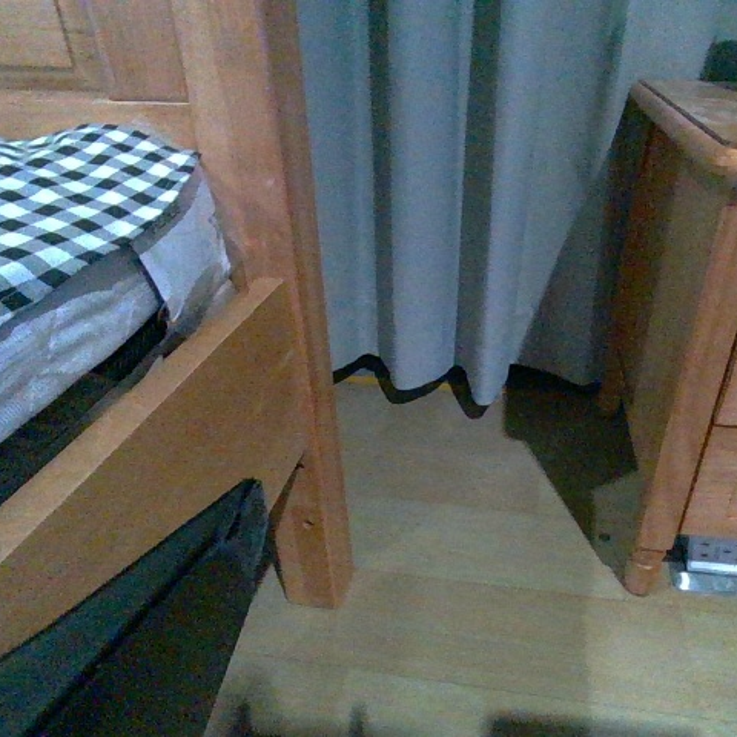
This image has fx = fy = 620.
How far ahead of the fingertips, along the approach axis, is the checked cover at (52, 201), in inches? Close to 9.6 in.
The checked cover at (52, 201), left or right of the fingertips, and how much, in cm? 21.8 cm left to line up with the checked cover at (52, 201).
